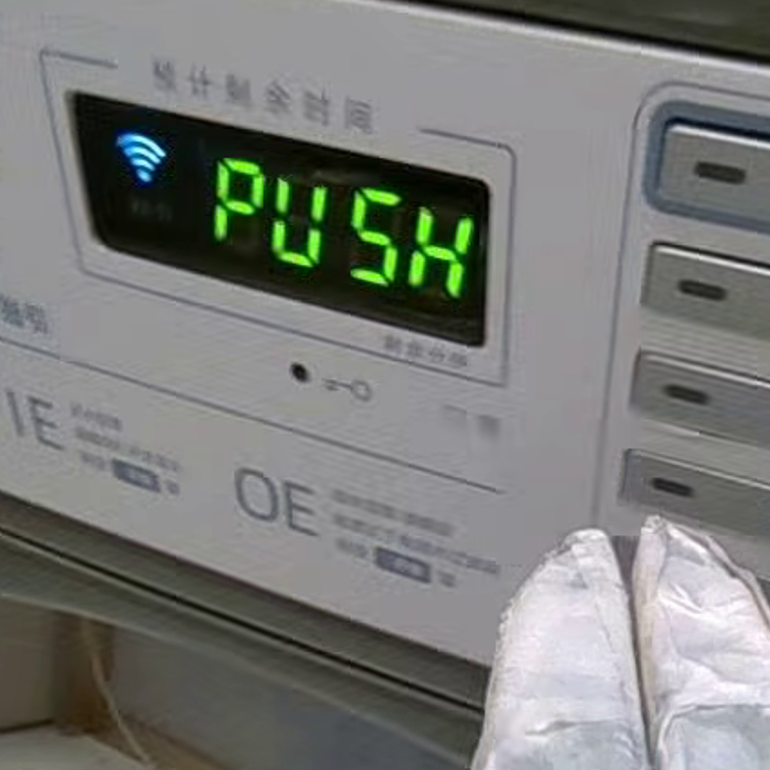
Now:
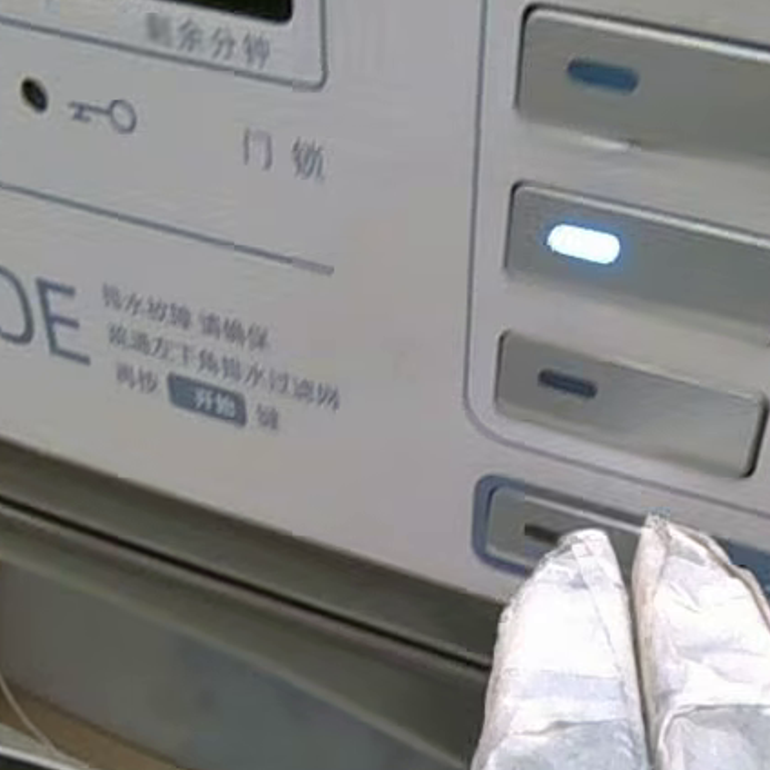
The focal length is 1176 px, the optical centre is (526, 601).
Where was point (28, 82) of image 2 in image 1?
[296, 365]
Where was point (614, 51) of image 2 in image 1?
[695, 381]
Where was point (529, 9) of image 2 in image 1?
[641, 354]
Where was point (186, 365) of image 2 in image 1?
[389, 542]
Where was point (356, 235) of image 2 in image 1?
[519, 471]
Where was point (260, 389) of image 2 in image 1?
[442, 561]
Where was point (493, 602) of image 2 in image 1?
hidden
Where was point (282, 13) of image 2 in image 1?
[477, 342]
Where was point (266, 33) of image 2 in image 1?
[466, 352]
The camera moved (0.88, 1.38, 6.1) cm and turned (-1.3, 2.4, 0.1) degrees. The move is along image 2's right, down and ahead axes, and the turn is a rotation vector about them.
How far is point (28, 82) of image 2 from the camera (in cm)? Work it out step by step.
In image 1: (296, 365)
Lens distortion: small
Corrected for the turn = (296, 365) rotated by (1.3, -2.4, -0.1) degrees = (243, 335)
Disparity in y = 335 - 82 = 253 px
Pixels from centre = 335 - 601 = -266 px
Depth = (focal length * move down - pixels from centre * move ahead) / disparity = (1176 * 1.38 - (-266) * 6.1) / 253 = (1622.88 - (-1622.6)) / 253 = 3245.48 / 253 = 12.8 cm
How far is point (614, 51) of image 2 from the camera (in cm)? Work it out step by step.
In image 1: (695, 381)
Lens distortion: small
Corrected for the turn = (695, 381) rotated by (1.3, -2.4, -0.1) degrees = (645, 354)
Disparity in y = 354 - 51 = 303 px
Pixels from centre = 354 - 601 = -247 px
Depth = (focal length * move down - pixels from centre * move ahead) / disparity = (1176 * 1.38 - (-247) * 6.1) / 303 = (1622.88 - (-1506.7)) / 303 = 3129.58 / 303 = 10.3 cm
